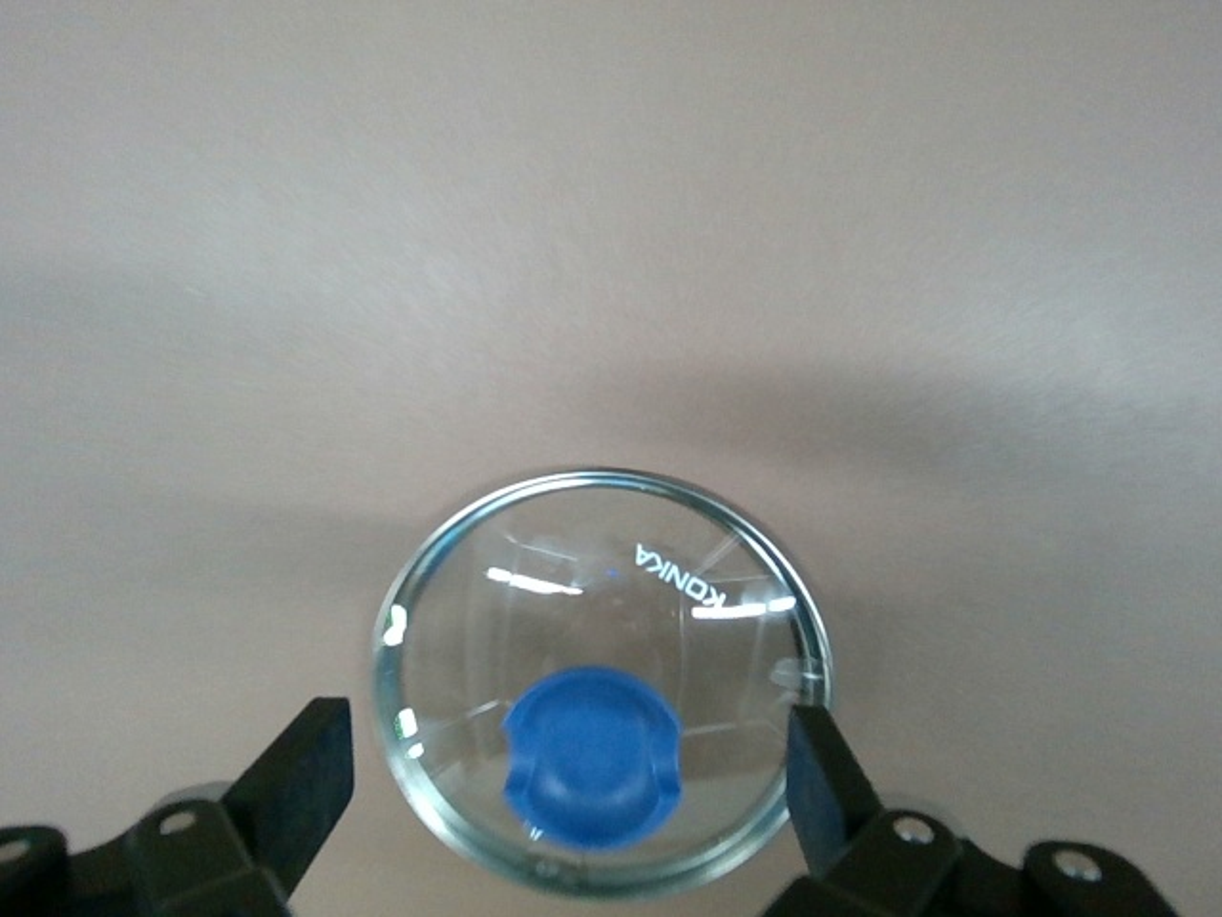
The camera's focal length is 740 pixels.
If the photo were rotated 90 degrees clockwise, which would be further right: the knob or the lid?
the lid
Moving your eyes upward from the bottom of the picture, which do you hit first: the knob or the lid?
the knob
